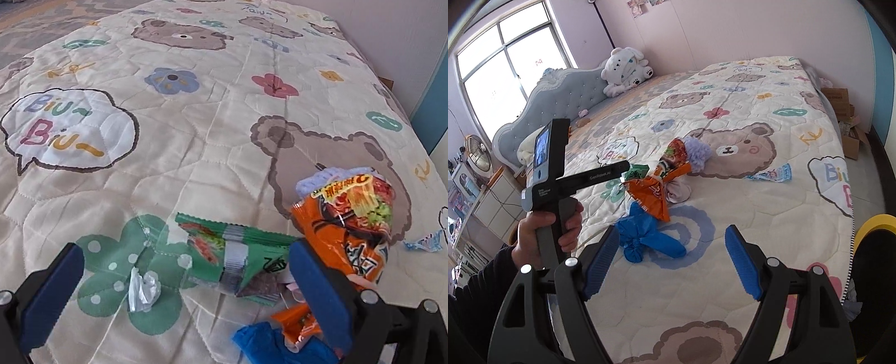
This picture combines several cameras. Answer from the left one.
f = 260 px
**From the camera's point of view, is the orange noodle bag at column 348, row 222 or the flat green packet at column 230, row 252 farther away?**
the orange noodle bag

**Distance of point column 163, row 37 from the lens?**
~19.1 inches

**Could you estimate how far point column 44, row 39 is from the camera?**
~18.5 inches

**How much distance separates the camera from point column 49, row 124?**
~9.2 inches

**Where along the depth axis is point column 163, row 133, counting from the camera?**
~10.4 inches

